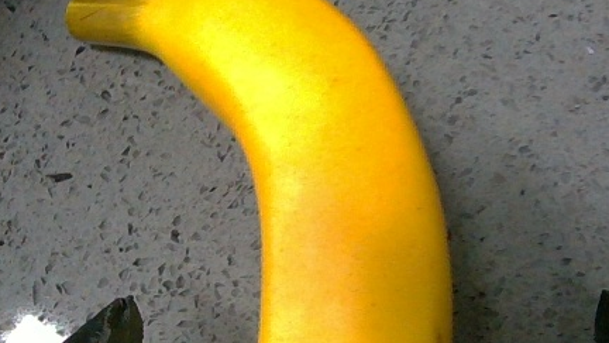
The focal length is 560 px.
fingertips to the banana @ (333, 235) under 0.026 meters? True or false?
True

